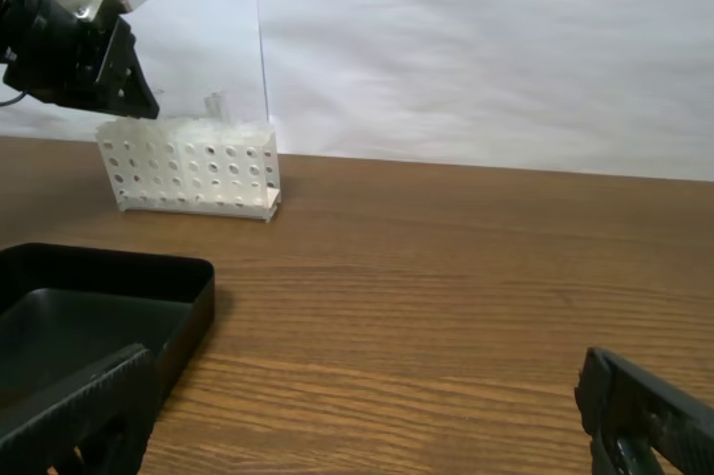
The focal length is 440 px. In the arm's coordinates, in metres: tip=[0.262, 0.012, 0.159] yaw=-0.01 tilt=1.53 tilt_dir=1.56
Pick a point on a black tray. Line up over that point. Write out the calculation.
Black tray: at (52, 304)
Spot straight below the gripper: below the picture
Error right in the picture ≈ -0.261 m
Error up in the picture ≈ 0.206 m
Picture right, in the arm's axes = (cos(yaw), sin(yaw)) = (cos(-0.01), sin(-0.01)) = (1.000, -0.010)
Picture up, in the arm's axes = (-sin(yaw), cos(yaw)) = (0.010, 1.000)
Move = error right × picture right + error up × picture up = -0.261 × (1.000, -0.010) + 0.206 × (0.010, 1.000) = (-0.259, 0.209) m
Goal = tip + move = (0.262, 0.012) + (-0.259, 0.209) = (0.003, 0.221) m
Length of the move = √((-0.259)² + 0.209²) = 0.333 m
Lined up to begin with (within 0.02 m)? 0.333 ≥ 0.02, so no
